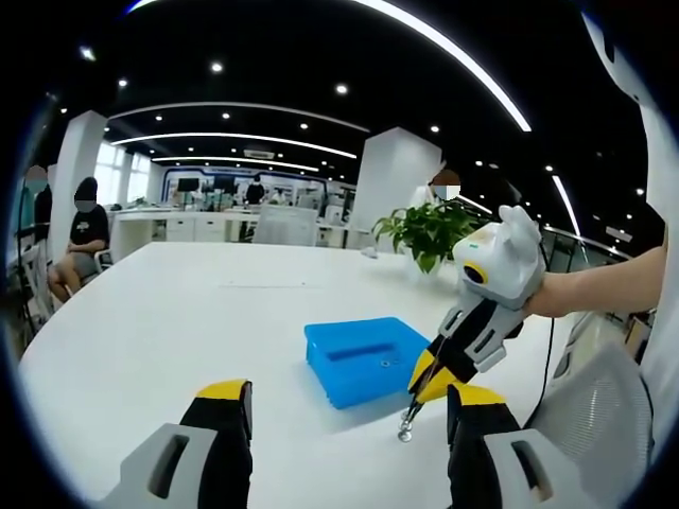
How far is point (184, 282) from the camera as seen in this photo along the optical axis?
1.534ft

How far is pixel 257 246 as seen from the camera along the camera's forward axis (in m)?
1.02

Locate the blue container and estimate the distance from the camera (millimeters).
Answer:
(366, 358), 340 millimeters

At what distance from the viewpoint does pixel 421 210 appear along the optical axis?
76.9 centimetres

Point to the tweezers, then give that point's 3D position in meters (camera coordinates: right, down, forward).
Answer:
(412, 416), at (0.068, 0.158, 0.211)

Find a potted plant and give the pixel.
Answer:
[424, 231]

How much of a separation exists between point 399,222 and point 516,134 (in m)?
2.93

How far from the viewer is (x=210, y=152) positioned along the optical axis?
152.66 inches

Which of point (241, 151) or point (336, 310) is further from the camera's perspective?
point (241, 151)

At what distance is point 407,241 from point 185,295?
706mm

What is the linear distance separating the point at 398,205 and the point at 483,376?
9.967 ft

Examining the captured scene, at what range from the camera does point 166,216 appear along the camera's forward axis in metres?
1.87

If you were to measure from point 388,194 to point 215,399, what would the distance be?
3.22 meters

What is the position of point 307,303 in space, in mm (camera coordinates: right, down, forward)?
(-104, 65, 511)

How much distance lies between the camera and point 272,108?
2746 millimetres

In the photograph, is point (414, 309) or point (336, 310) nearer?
point (336, 310)

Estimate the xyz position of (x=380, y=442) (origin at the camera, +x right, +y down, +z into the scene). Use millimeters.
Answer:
(31, 179, 191)

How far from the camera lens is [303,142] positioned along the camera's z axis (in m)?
4.12

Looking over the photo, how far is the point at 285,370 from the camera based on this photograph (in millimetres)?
282

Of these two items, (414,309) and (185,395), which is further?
(414,309)
